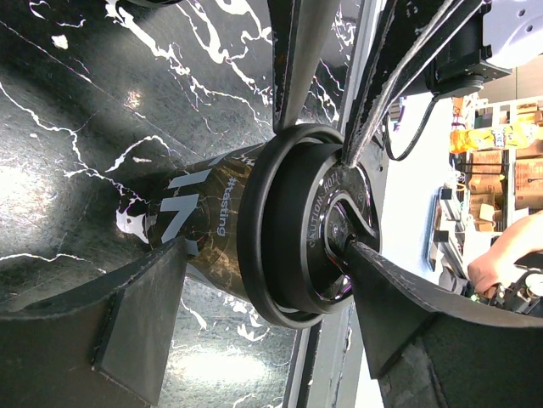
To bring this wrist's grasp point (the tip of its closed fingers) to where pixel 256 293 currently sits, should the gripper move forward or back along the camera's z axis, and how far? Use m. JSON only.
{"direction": "back", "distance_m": 0.029}

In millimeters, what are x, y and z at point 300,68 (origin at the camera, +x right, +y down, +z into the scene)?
(10, -51, 121)

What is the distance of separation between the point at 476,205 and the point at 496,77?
346.7 cm

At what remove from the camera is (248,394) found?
25.6 cm

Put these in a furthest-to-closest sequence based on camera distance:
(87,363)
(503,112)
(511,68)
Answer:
(503,112) > (511,68) > (87,363)

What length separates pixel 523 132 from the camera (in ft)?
2.770

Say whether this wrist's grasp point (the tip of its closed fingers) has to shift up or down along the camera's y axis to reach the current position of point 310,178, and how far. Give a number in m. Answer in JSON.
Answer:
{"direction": "up", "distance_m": 0.029}

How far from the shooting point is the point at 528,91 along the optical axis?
3365 mm

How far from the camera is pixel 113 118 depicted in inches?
6.73

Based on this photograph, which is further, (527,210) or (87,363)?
(527,210)

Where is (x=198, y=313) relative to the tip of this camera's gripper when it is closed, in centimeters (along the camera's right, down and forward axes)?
(-4.7, 5.0, 6.7)

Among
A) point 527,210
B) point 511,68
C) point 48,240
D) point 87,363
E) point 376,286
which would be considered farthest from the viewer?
point 527,210

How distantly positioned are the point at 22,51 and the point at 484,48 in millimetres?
414

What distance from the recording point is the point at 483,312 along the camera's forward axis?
0.237 ft

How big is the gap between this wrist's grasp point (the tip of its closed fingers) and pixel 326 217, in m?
0.034

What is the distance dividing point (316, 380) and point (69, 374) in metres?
0.323

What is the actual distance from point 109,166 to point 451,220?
36.28 inches

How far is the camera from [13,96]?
13.7cm

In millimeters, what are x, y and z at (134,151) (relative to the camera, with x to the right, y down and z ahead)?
(-76, -30, 181)

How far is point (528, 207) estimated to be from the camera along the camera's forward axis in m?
3.073

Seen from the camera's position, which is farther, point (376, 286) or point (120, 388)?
point (376, 286)

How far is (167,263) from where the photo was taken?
119mm

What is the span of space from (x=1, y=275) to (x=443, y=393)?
6.40 inches

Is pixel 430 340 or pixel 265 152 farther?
pixel 265 152

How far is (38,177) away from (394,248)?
49.2 centimetres

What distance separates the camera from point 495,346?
2.10 inches

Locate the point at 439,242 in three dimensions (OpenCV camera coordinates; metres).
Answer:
(0.393, 0.084, 0.777)
